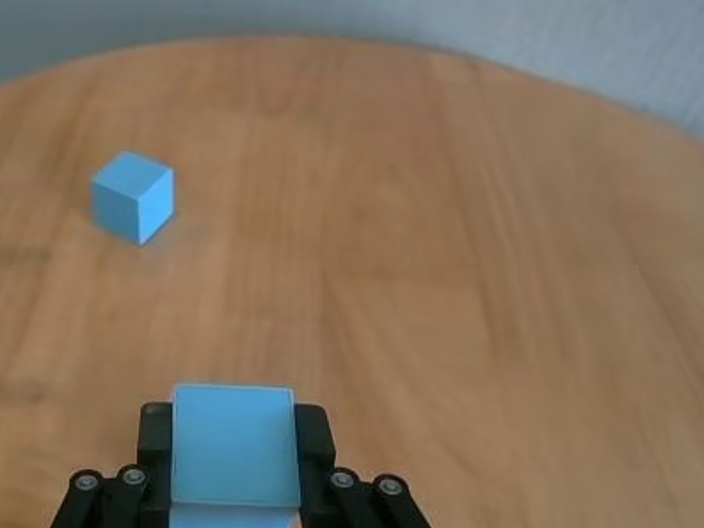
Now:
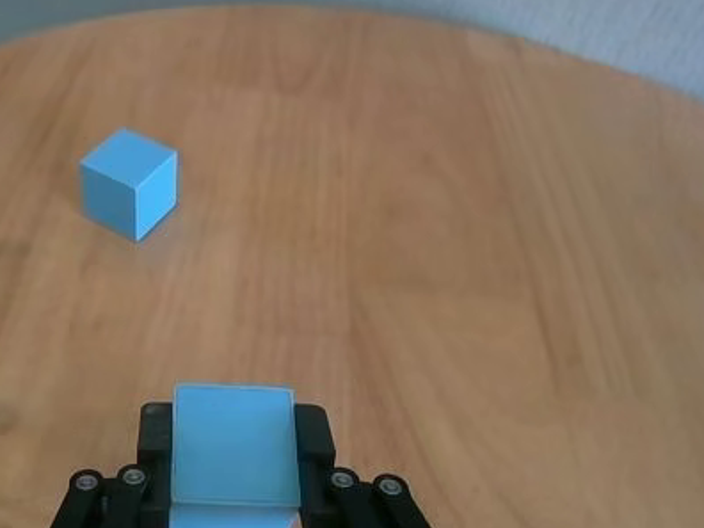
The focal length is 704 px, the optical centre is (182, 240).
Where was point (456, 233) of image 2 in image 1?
[414, 231]
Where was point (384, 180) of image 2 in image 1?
[354, 188]
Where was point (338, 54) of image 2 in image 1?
[315, 78]
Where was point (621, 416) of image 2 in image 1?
[547, 377]
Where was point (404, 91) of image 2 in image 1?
[373, 110]
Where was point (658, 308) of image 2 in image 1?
[585, 289]
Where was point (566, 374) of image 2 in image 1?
[503, 344]
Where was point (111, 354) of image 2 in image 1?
[122, 338]
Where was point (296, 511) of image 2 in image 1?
on the gripper
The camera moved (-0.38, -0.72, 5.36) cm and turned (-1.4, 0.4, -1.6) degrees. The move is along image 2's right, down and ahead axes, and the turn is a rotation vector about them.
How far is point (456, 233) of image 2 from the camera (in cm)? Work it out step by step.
Match in image 1: (414, 231)
Lens distortion: small
Without the rotation = (414, 231) rotated by (1.4, -0.4, 1.6) degrees = (409, 220)
Parallax in x = 409 - 456 = -47 px
Pixels from centre = 409 - 182 = 227 px
Depth = (focal length · move right - pixels from centre · move ahead) / parallax = (704 · (-0.38) - 227 · 5.36) / (-47) = (-267.52 - 1216.72) / (-47) = -1484.24 / (-47) = 31.6 cm
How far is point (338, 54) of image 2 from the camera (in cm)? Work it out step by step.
Match in image 1: (315, 78)
Lens distortion: small
Without the rotation = (315, 78) rotated by (1.4, -0.4, 1.6) degrees = (315, 64)
Parallax in x = 315 - 338 = -23 px
Pixels from centre = 315 - 182 = 133 px
Depth = (focal length · move right - pixels from centre · move ahead) / parallax = (704 · (-0.38) - 133 · 5.36) / (-23) = (-267.52 - 712.88) / (-23) = -980.4 / (-23) = 42.6 cm
